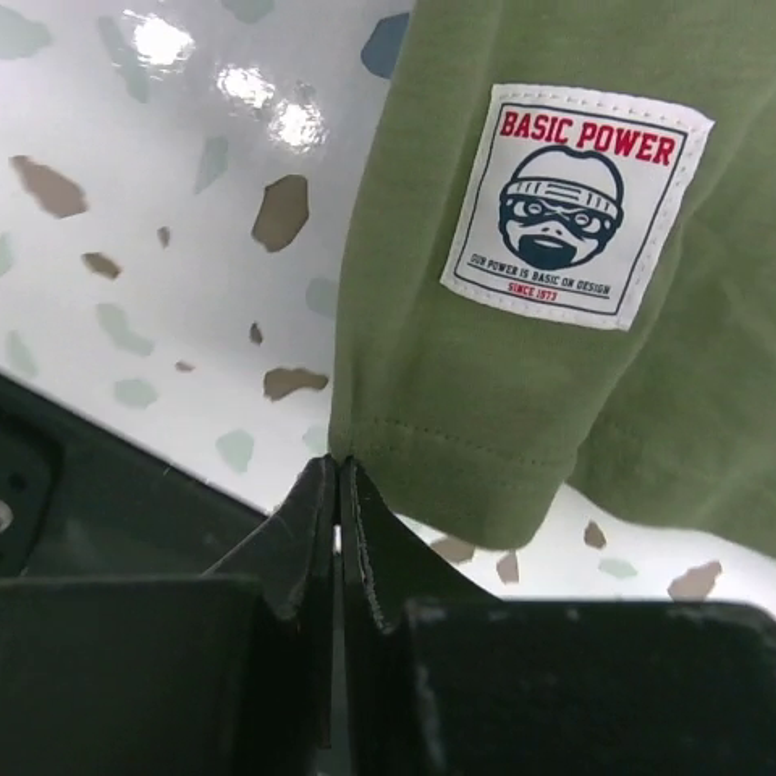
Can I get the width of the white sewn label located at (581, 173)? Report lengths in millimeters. About 42 mm
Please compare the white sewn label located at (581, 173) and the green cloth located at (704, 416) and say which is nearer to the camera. The white sewn label
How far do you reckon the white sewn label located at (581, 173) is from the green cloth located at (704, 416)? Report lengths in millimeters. About 73 mm
